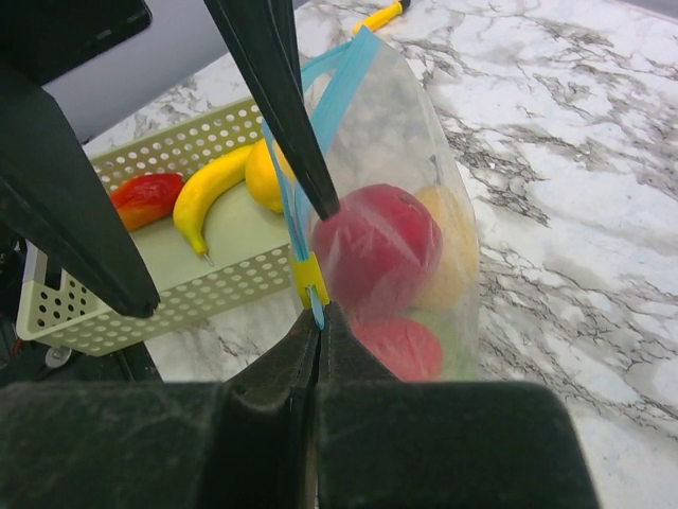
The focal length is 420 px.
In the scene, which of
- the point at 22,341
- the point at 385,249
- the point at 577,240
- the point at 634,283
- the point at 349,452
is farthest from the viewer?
the point at 22,341

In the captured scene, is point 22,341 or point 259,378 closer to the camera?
point 259,378

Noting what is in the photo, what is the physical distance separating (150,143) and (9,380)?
0.951ft

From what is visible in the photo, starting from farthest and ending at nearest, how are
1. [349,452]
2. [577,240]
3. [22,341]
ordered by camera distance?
[22,341]
[577,240]
[349,452]

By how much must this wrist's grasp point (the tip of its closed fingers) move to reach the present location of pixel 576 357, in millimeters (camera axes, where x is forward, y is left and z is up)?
(182, -195, -61)

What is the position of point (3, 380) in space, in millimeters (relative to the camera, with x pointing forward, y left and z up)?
(430, 354, -129)

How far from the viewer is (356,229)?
8.08 inches

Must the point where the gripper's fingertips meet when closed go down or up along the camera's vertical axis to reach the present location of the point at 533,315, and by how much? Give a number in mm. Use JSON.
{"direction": "down", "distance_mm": 31}

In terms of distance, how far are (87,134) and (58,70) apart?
0.654 meters

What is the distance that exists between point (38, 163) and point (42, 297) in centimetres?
38.2

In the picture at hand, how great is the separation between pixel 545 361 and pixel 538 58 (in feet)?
1.253

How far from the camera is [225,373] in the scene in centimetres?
38.7

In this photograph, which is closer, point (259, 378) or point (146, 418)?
point (146, 418)

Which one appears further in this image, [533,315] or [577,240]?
[577,240]

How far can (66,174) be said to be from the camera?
93mm

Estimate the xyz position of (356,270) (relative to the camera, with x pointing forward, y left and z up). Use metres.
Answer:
(0.205, -0.007, -0.007)

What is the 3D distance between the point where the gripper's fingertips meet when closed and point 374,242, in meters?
0.068

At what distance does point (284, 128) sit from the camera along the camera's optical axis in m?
0.089

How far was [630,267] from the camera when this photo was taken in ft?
1.174

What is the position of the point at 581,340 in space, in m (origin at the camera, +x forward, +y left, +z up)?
(0.337, -0.195, -0.069)

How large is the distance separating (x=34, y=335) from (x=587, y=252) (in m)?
0.490

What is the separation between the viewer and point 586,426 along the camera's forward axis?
1.003ft

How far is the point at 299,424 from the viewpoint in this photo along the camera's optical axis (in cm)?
5.9

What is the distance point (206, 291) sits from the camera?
1.215 ft

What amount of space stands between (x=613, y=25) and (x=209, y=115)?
1.660 ft

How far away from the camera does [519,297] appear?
0.365 meters

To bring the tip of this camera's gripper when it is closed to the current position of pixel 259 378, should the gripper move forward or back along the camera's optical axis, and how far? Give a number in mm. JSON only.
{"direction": "back", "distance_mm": 66}
